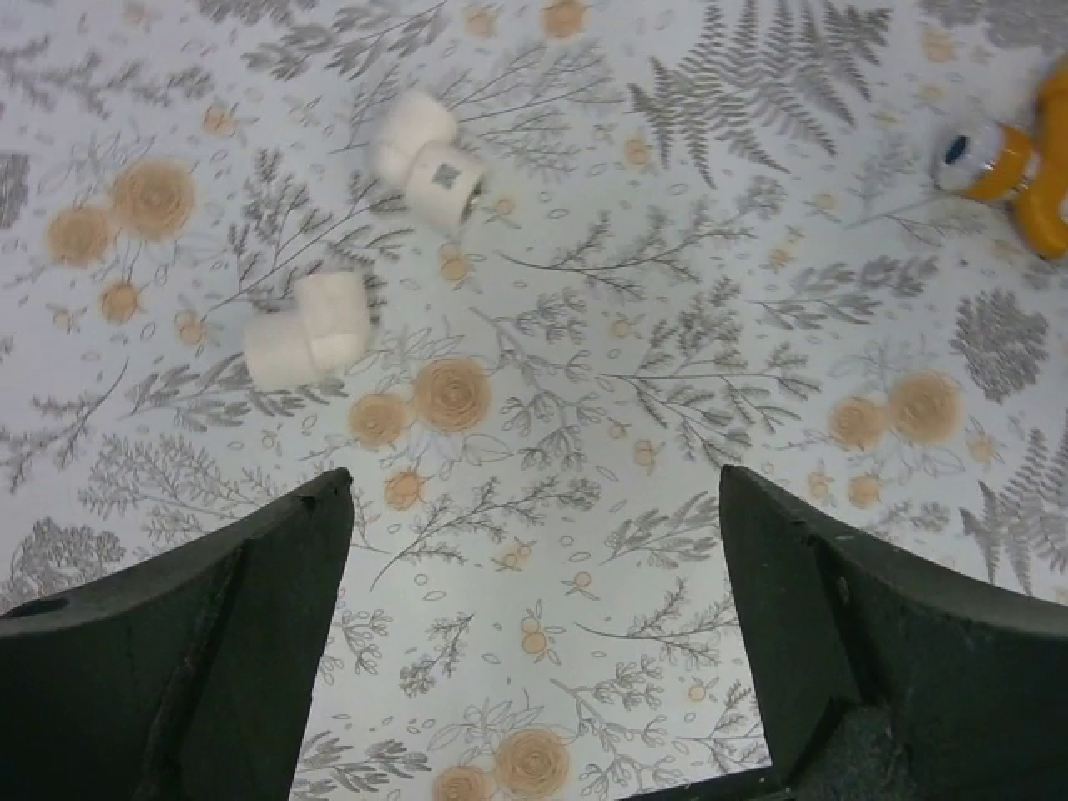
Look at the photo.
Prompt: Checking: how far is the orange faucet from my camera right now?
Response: From the lens, the orange faucet is about 328 millimetres away.

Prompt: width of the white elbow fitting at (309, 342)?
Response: The real width of the white elbow fitting at (309, 342) is roughly 58 millimetres.

